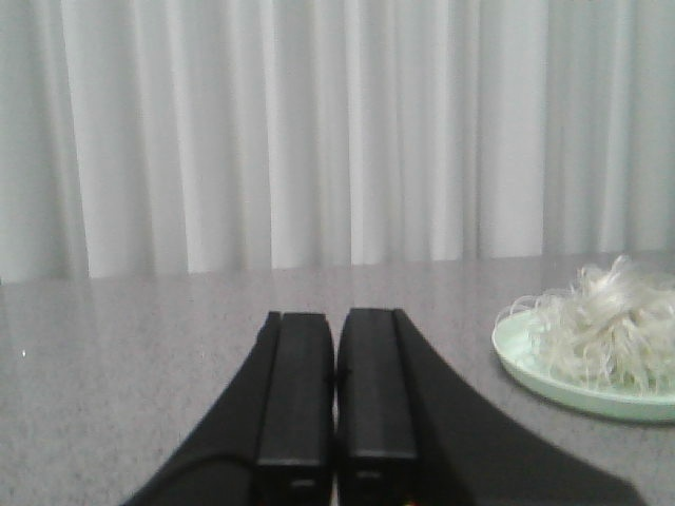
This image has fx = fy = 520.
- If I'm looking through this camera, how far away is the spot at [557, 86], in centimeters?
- ~79.3 centimeters.
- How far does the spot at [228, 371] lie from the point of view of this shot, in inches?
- ~18.1 inches.
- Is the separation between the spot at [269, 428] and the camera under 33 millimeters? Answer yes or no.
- No.
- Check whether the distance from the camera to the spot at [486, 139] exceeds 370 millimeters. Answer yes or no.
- Yes.
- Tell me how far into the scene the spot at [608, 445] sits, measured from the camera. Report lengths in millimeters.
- ~330 millimeters.
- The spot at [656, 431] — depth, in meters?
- ~0.342 meters.
